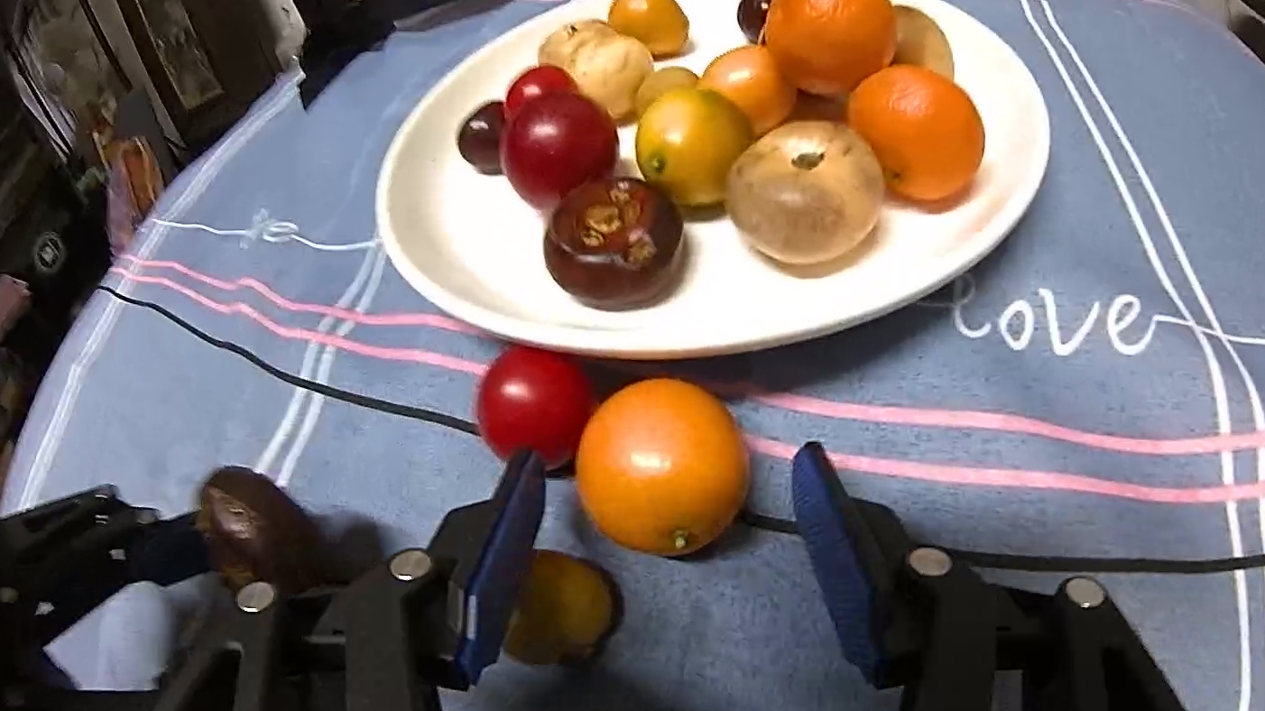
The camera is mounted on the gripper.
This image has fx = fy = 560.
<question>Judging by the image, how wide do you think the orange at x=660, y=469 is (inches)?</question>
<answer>roughly 1.4 inches</answer>
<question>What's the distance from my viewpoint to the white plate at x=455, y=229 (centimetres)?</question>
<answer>That's 19.1 centimetres.</answer>
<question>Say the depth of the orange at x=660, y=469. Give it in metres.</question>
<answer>It's 0.102 metres away.</answer>
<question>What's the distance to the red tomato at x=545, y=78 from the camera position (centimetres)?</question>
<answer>Somewhere near 19.0 centimetres.</answer>
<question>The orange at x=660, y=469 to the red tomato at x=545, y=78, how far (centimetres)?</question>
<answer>I'd say 15.3 centimetres.</answer>
